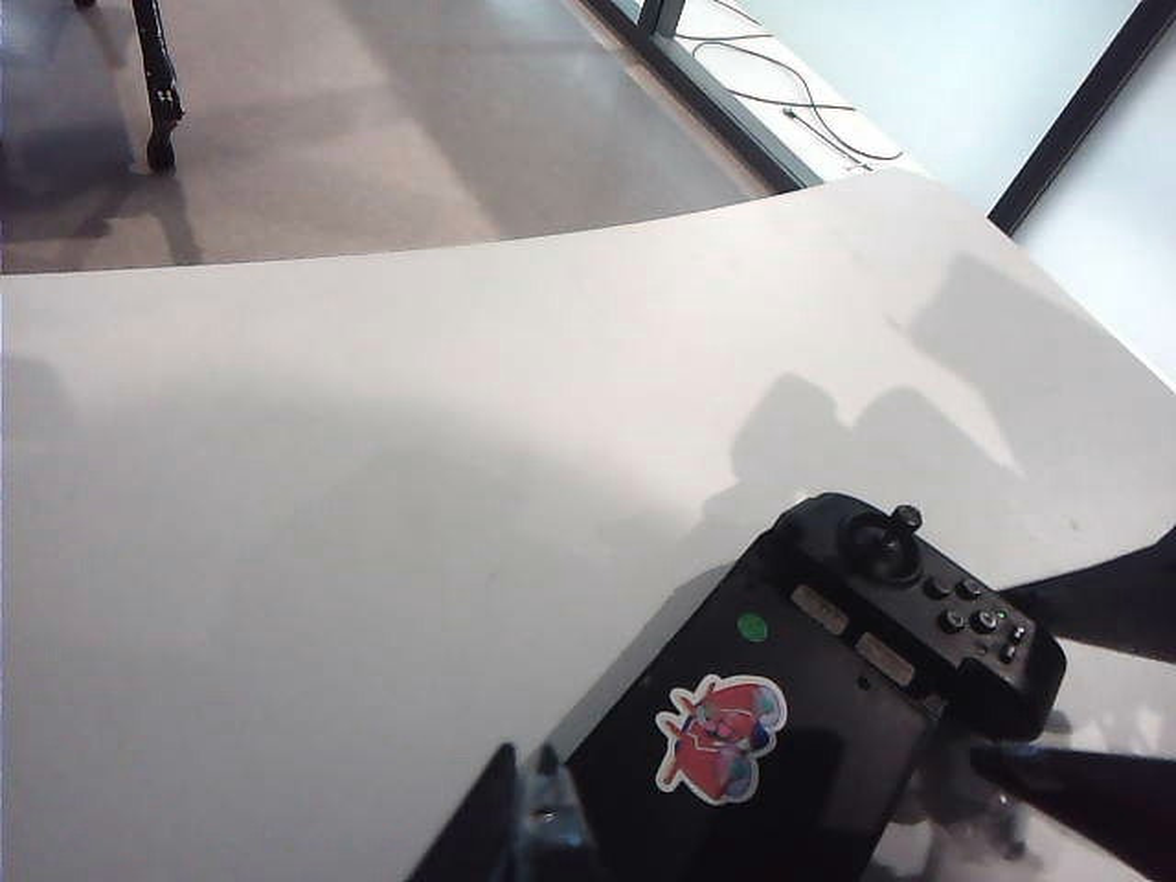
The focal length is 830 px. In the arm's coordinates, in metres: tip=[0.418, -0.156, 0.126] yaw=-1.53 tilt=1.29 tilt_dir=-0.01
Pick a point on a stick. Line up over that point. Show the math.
Stick: pixel (897, 533)
Spot straight below the gripper: below the picture
Offset right in the picture ≈ 0.142 m
Offset up in the picture ≈ 0.155 m
Picture right, in the arm's axes = (cos(yaw), sin(yaw)) = (cos(-1.53), sin(-1.53)) = (0.041, -0.999)
Picture up, in the arm's axes = (-sin(yaw), cos(yaw)) = (0.999, 0.041)
Move = offset right × picture right + offset up × picture up = 0.142 × (0.041, -0.999) + 0.155 × (0.999, 0.041) = (0.161, -0.136) m
New position = tip + move = (0.418, -0.156) + (0.161, -0.136) = (0.579, -0.292) m
Length of the move = √(0.161² + (-0.136)²) = 0.211 m
Lined up before the move (within 0.02 m)? 0.211 ≥ 0.02, so no
